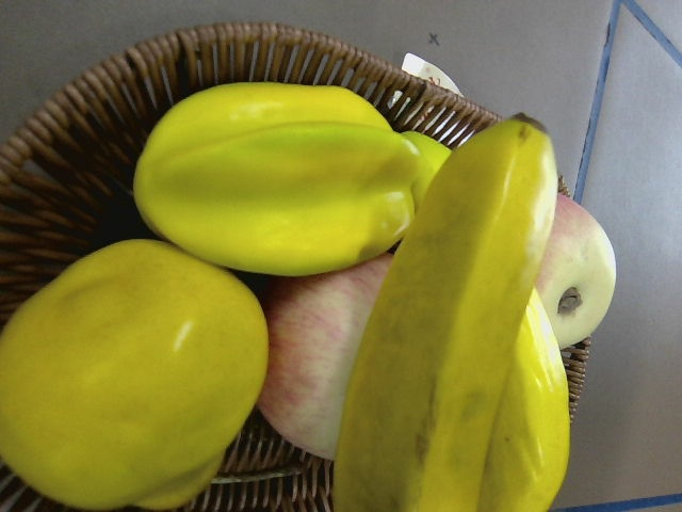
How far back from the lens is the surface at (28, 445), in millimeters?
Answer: 119 millimeters
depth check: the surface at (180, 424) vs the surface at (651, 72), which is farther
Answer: the surface at (651, 72)
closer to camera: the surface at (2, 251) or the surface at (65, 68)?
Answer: the surface at (2, 251)
